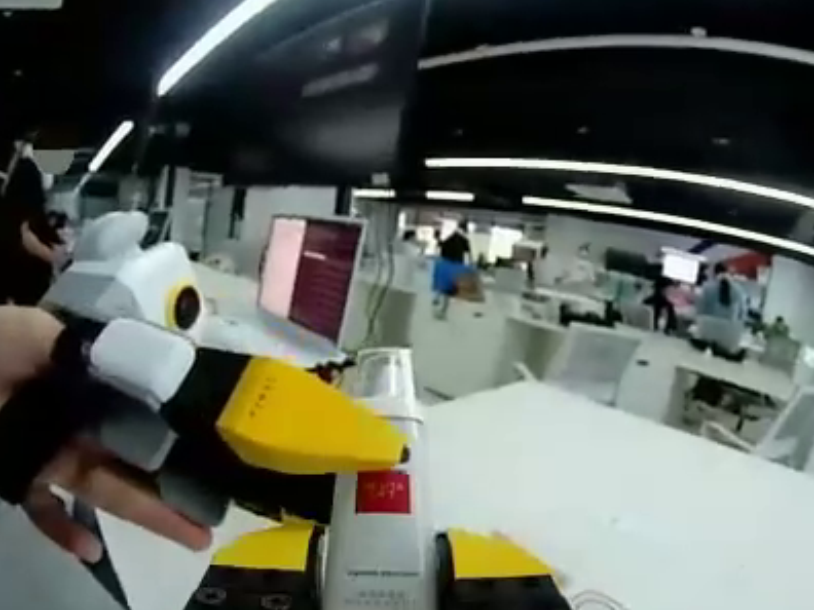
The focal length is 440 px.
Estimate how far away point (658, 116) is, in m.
2.989
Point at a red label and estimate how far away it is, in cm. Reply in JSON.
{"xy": [383, 489], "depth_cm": 11.1}
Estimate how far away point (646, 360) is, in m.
2.122
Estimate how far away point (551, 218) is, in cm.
576.0
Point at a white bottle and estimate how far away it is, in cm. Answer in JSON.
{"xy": [379, 598], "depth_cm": 8.5}
